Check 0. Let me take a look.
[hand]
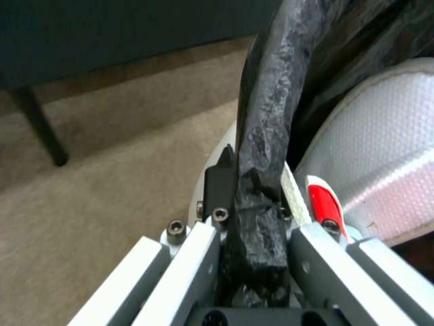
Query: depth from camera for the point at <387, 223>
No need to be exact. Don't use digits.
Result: one hundred eighty-two millimetres
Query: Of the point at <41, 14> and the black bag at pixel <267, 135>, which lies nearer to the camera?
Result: the black bag at pixel <267, 135>
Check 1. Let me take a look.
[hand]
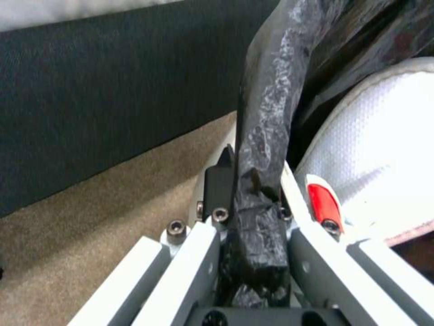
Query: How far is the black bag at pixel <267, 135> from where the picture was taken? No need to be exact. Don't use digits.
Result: eighty-nine millimetres
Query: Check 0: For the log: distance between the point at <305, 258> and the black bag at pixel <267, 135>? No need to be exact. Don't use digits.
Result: thirty-eight millimetres
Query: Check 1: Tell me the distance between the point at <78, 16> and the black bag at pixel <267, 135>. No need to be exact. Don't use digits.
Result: one hundred forty-two millimetres
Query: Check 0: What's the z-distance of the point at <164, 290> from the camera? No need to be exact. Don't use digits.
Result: sixty-five millimetres
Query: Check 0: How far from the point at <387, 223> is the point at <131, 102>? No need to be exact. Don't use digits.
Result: four hundred ninety-eight millimetres
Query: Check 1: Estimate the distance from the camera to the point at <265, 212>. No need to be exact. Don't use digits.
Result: eighty-six millimetres
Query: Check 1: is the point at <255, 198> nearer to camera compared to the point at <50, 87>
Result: yes
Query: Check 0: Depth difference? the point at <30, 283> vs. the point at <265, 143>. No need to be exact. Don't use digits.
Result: two hundred fifty-eight millimetres
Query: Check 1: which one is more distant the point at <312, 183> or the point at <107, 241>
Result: the point at <107, 241>
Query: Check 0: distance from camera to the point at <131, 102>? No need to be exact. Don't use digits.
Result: five hundred seventeen millimetres
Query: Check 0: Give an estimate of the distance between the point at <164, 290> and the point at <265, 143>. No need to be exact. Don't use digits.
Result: fifty-four millimetres
